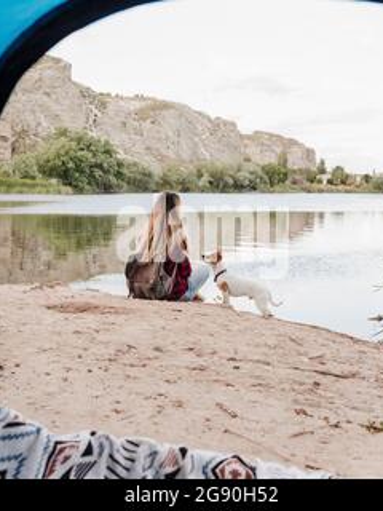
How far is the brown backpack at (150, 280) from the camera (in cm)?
477.7
